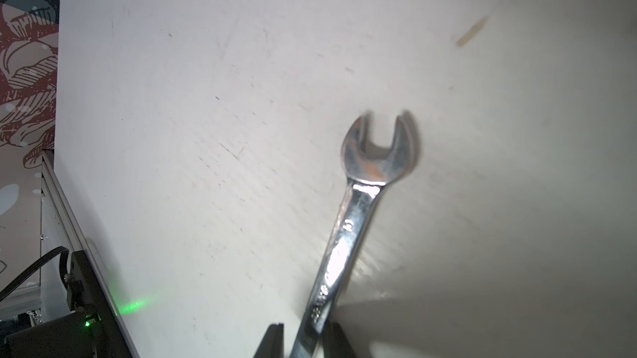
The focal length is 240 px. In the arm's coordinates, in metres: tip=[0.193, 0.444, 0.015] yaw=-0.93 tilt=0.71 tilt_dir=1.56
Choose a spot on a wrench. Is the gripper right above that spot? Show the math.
Wrench: at (347, 228)
Spot straight below the gripper: (301, 335)
Offset right in the image ≈ 0.019 m
Offset up in the image ≈ 0.042 m
Image right, in the arm's axes = (cos(yaw), sin(yaw)) = (cos(-0.93), sin(-0.93)) = (0.598, -0.802)
Image up, in the arm's axes = (-sin(yaw), cos(yaw)) = (0.802, 0.598)
Move = offset right × image right + offset up × image up = 0.019 × (0.598, -0.802) + 0.042 × (0.802, 0.598) = (0.045, 0.010) m
Target = tip + move = (0.193, 0.444) + (0.045, 0.010) = (0.238, 0.454) m
Distance to move = √(0.045² + 0.010²) = 0.046 m
Lined up (within 0.02 m)? 0.046 ≥ 0.02, so no
